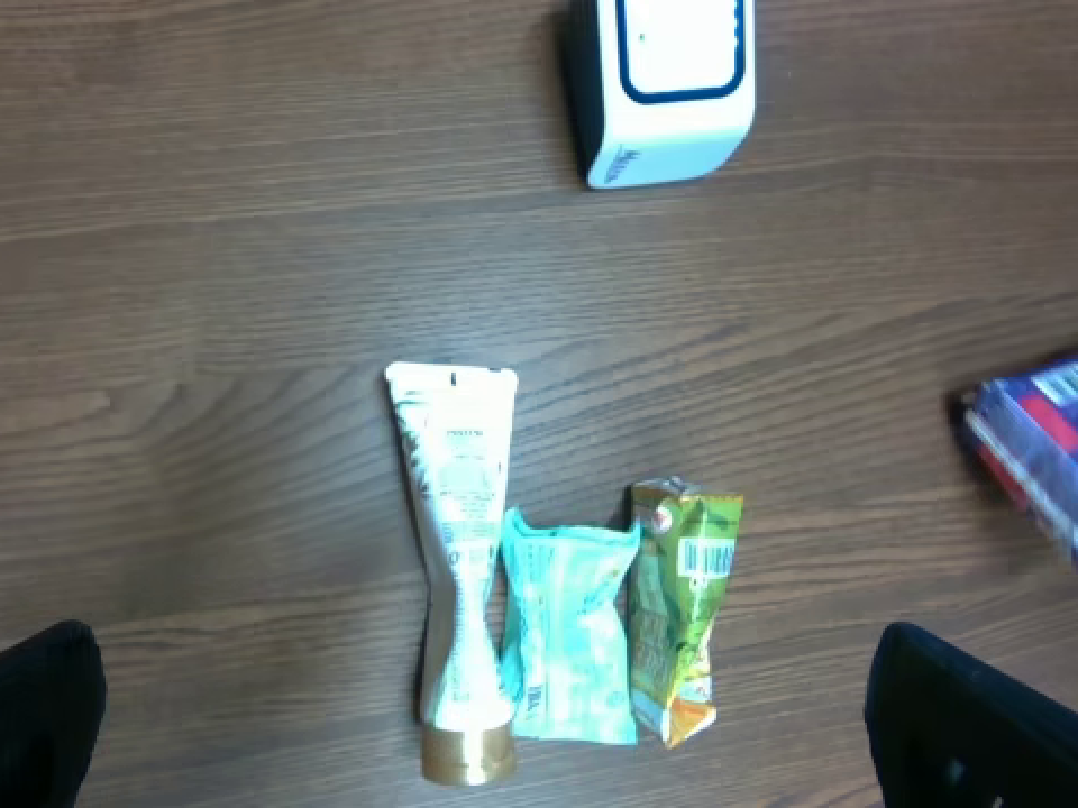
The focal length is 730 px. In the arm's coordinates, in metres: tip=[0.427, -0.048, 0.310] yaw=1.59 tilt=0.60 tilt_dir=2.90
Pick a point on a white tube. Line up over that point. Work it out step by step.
White tube: pixel (452, 400)
Where the gripper would land: (370, 532)
Gap right in the image ≈ 0.040 m
Gap up in the image ≈ 0.070 m
Image right, in the arm's axes = (cos(yaw), sin(yaw)) = (cos(1.59), sin(1.59)) = (-0.019, 1.000)
Image up, in the arm's axes = (-sin(yaw), cos(yaw)) = (-1.000, -0.019)
Move = gap right × image right + gap up × image up = 0.040 × (-0.019, 1.000) + 0.070 × (-1.000, -0.019) = (-0.071, 0.039) m
New position = tip + move = (0.427, -0.048) + (-0.071, 0.039) = (0.356, -0.009) m
Distance to move = √((-0.071)² + 0.039²) = 0.081 m
Lined up already (within 0.02 m)? 0.081 ≥ 0.02, so no
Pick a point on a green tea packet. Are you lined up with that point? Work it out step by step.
Green tea packet: pixel (686, 517)
Where the gripper would land: (370, 532)
Gap right in the image ≈ 0.158 m
Gap up in the image ≈ 0.010 m
Image right, in the arm's axes = (cos(yaw), sin(yaw)) = (cos(1.59), sin(1.59)) = (-0.019, 1.000)
Image up, in the arm's axes = (-sin(yaw), cos(yaw)) = (-1.000, -0.019)
Move = gap right × image right + gap up × image up = 0.158 × (-0.019, 1.000) + 0.010 × (-1.000, -0.019) = (-0.013, 0.158) m
New position = tip + move = (0.427, -0.048) + (-0.013, 0.158) = (0.414, 0.110) m
Distance to move = √((-0.013)² + 0.158²) = 0.159 m
Lined up (within 0.02 m)? 0.159 ≥ 0.02, so no
